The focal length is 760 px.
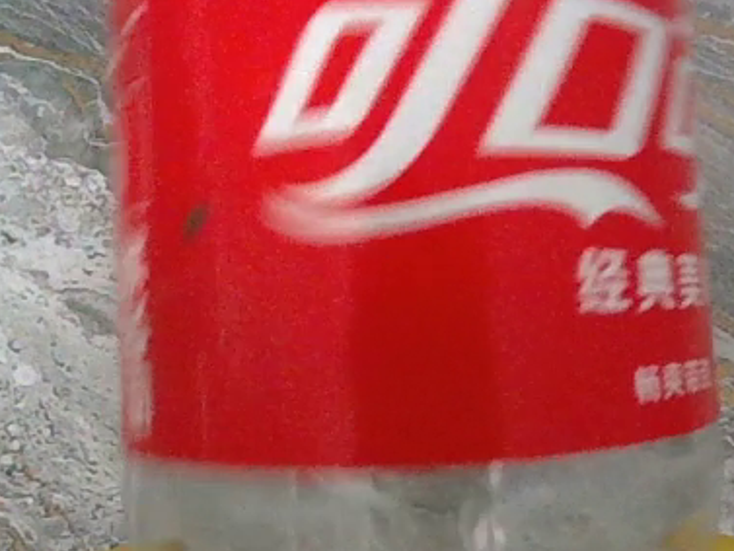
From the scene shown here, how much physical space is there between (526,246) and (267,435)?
27 mm

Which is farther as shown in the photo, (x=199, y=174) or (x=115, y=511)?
(x=115, y=511)

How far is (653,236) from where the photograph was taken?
0.218 ft

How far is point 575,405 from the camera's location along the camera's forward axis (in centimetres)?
6.2

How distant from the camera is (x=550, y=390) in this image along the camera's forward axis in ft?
0.202

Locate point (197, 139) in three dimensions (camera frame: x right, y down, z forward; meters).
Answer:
(-0.015, -0.012, 0.068)

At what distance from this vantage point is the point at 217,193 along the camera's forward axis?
0.218 ft

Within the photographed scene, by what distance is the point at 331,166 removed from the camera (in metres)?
0.063

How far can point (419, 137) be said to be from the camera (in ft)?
0.203

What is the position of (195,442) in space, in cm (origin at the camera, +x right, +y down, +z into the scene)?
(-1.5, 1.5, 6.8)

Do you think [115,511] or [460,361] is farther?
[115,511]

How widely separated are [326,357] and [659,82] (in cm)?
3.9

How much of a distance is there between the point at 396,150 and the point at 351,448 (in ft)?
0.080

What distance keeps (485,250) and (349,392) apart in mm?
16

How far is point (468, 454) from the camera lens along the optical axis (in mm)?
61

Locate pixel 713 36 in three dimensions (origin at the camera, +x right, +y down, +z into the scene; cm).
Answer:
(5.5, -3.8, 11.7)

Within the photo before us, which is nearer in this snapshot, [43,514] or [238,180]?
[238,180]

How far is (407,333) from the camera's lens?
0.062 metres

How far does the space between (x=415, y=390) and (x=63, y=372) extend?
78 millimetres

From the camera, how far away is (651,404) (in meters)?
0.065
